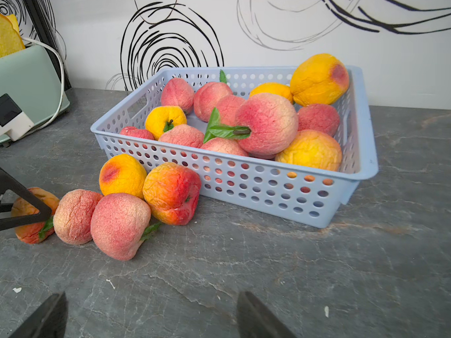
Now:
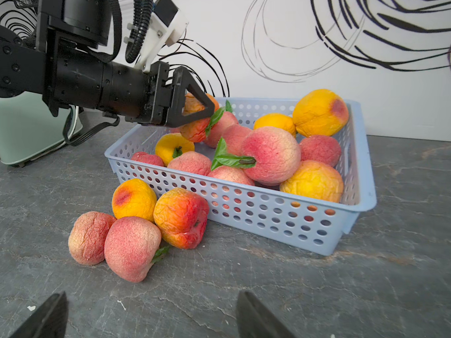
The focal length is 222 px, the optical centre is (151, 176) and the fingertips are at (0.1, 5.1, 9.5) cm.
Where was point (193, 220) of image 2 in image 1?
[184, 195]
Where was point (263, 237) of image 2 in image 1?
[257, 211]
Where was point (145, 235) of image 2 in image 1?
[133, 212]
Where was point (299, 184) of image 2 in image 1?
[296, 155]
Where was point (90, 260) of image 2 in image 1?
[77, 239]
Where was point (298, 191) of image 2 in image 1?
[295, 162]
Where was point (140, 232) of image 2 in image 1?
[127, 208]
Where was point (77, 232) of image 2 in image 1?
[62, 211]
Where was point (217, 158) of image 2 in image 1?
[210, 130]
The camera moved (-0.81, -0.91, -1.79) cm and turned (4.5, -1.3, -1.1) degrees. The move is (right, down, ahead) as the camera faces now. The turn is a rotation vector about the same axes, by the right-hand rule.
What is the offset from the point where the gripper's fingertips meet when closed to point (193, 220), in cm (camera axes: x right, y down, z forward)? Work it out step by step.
Match in image 1: (184, 195)
Lens distortion: small
Corrected for the turn = (184, 195) rotated by (-4.5, 1.3, 1.1) degrees = (189, 214)
Shift in y = 214 - 220 = -6 px, too small to triangulate
Depth ≈ 26.6 cm
Right of the camera ≈ 5.0 cm
Down from the camera ≈ 5.0 cm
From the fingertips = (right, down, depth) - fingertips = (5.0, 5.0, 26.6) - (0.1, 5.1, 9.5) = (4.9, -0.1, 17.1) cm
Between the fingers? no
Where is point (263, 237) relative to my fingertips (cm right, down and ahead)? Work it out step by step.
Match in image 1: (257, 211)
Lens distortion: small
Corrected for the turn = (257, 211) rotated by (-4.5, 1.3, 1.1) degrees = (264, 232)
Shift in y = 232 - 237 = -5 px, too small to triangulate
Depth ≈ 29.0 cm
Right of the camera ≈ 14.7 cm
Down from the camera ≈ 7.5 cm
From the fingertips = (right, down, depth) - fingertips = (14.7, 7.5, 29.0) - (0.1, 5.1, 9.5) = (14.6, 2.4, 19.5) cm
Between the fingers? no
